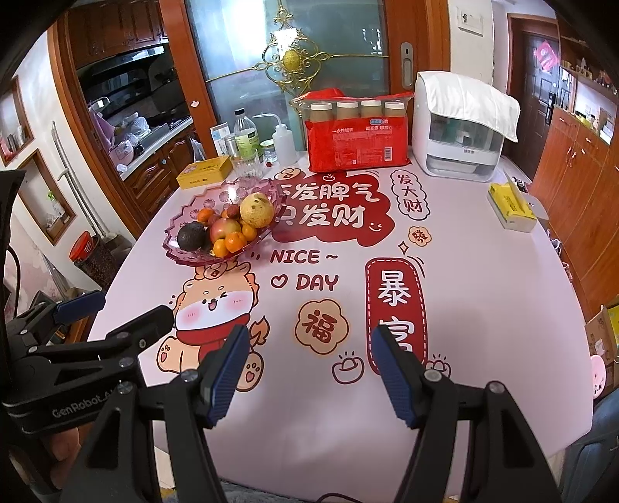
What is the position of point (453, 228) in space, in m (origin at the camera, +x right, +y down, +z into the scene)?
(0.312, -0.084, 0.443)

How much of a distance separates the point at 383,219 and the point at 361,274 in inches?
6.02

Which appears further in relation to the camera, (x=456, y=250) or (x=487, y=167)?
(x=487, y=167)

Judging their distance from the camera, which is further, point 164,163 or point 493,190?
point 164,163

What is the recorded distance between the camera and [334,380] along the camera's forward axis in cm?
29.7

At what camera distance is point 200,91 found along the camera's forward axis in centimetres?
58.1

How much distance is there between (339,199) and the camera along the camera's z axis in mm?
543

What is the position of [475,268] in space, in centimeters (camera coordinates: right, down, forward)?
(31.6, 0.3, 37.3)

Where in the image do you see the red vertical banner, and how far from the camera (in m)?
(395, 309), 0.352 m

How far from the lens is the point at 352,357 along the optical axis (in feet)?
1.034

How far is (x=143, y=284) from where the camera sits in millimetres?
454

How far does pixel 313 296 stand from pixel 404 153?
49.4 cm

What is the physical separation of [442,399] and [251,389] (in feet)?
0.984

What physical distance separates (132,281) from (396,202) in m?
0.670

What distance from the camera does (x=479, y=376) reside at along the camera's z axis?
258 millimetres

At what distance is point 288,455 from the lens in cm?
23.5

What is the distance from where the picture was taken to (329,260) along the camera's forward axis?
430 millimetres

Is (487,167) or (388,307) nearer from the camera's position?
(388,307)
